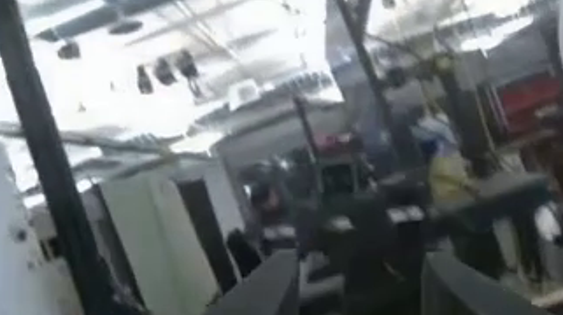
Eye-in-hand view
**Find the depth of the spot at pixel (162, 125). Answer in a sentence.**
Seen from the camera, the spot at pixel (162, 125) lies at a depth of 15.6 feet.

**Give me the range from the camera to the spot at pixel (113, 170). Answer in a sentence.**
The spot at pixel (113, 170) lies at roughly 15.4 feet from the camera.

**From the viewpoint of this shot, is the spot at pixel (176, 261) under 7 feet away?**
Nope

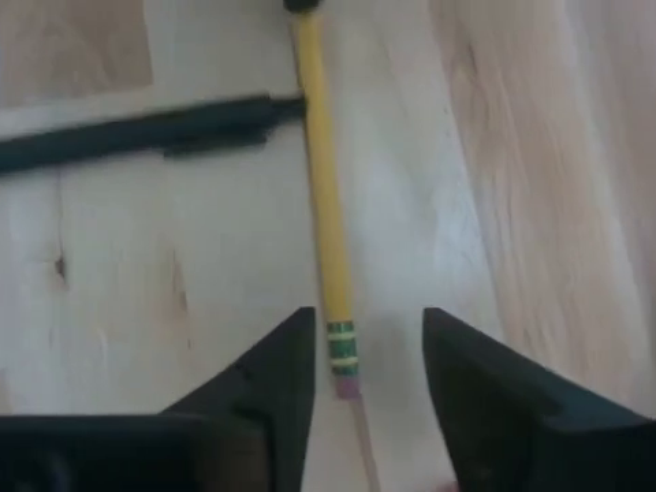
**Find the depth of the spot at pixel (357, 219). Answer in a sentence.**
Seen from the camera, the spot at pixel (357, 219) lies at a depth of 0.4 feet.

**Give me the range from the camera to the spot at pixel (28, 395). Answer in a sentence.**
The spot at pixel (28, 395) lies at roughly 0.4 feet from the camera.

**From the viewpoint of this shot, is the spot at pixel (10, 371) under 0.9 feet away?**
Yep

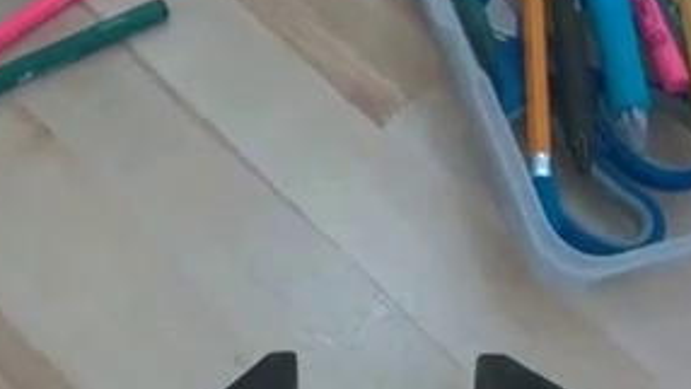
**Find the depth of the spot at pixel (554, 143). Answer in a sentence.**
Seen from the camera, the spot at pixel (554, 143) lies at a depth of 0.9 feet.

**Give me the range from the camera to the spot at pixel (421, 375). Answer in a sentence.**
The spot at pixel (421, 375) lies at roughly 0.8 feet from the camera.

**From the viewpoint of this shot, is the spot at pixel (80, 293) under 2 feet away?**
Yep

